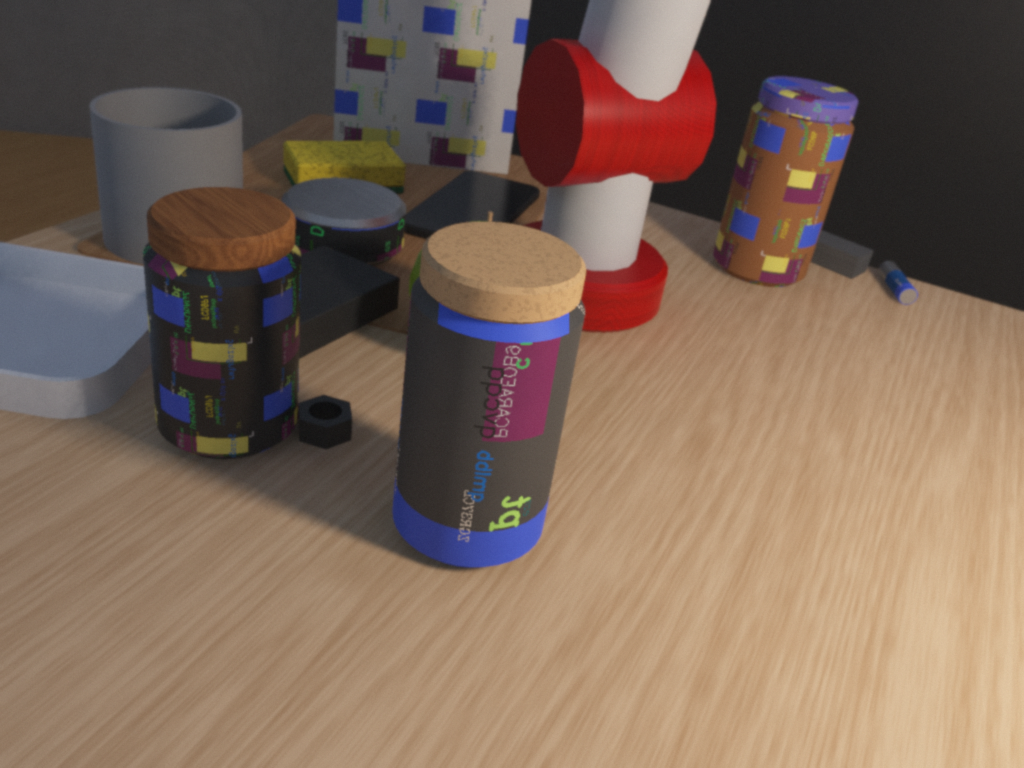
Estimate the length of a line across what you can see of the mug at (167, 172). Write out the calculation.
Actual span ≈ 8.8 cm
Edges: (97, 180), (242, 165)
Span in pixels = √((242 − 97)² + (180 − 165)²) = 146 px
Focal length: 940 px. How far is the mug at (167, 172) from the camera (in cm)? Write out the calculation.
Depth = focal length × actual span / span in pixels = 940 × 8.8 / 146 = 56.7 cm
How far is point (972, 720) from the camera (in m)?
0.37
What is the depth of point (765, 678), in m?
0.37
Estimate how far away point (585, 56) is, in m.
0.54
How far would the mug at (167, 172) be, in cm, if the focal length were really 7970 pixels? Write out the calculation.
Depth = focal length × actual span / span in pixels = 7970 × 8.8 / 146 = 480.4 cm
